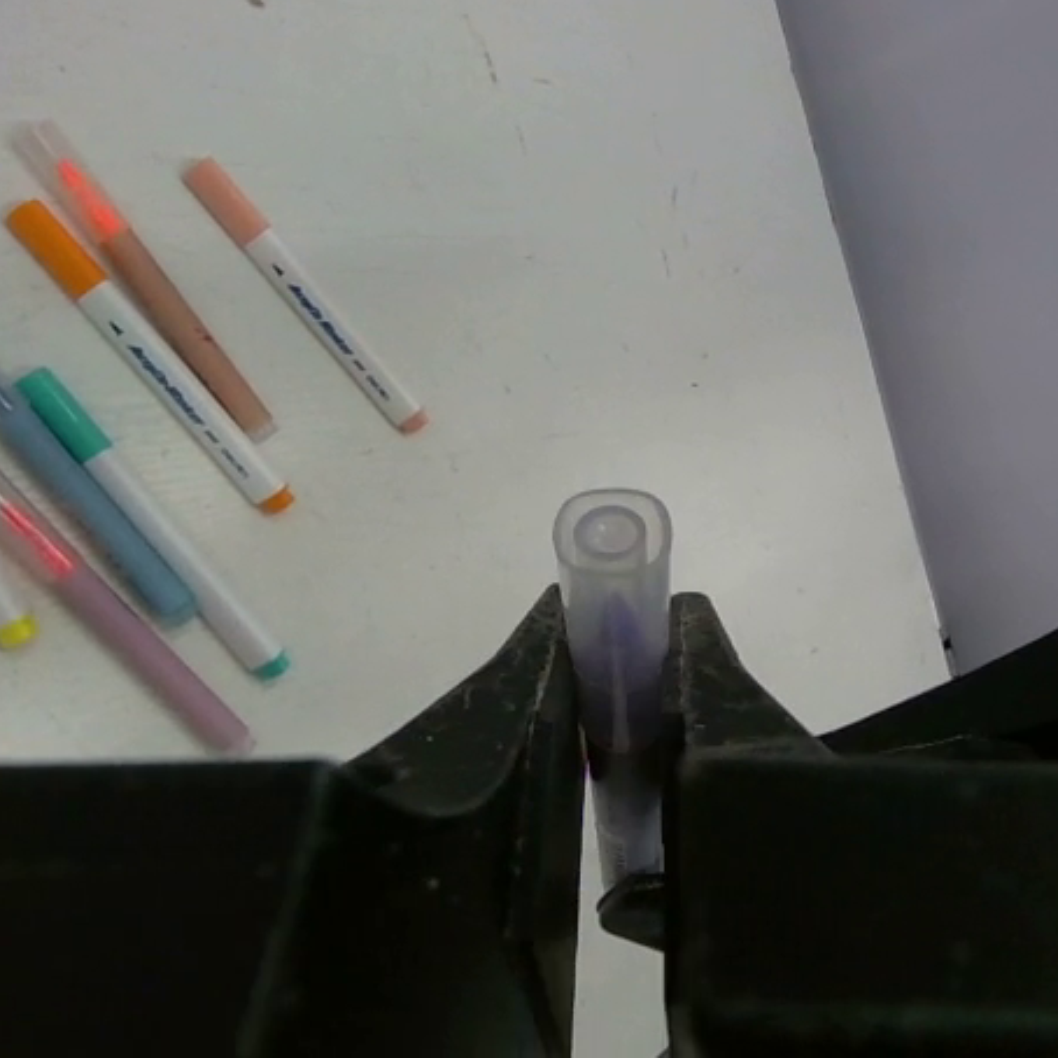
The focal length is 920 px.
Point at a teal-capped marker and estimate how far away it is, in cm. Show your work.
Position in the image: (234, 625)
Opposite edges: (29, 376), (278, 675)
Size in the image = sqrt((278 - 29)^2 + (675 - 376)^2) = 389 px
Real size: about 12.1 cm
Distance from the camera = focal length * real size / size in the image = 920 * 12.1 / 389 = 28.6 cm
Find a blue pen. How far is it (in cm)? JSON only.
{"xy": [157, 593], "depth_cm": 29.1}
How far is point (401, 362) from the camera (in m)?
0.38
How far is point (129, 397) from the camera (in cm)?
30.0
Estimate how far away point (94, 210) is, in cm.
29.4
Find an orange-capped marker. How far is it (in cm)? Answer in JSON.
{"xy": [33, 224], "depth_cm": 28.1}
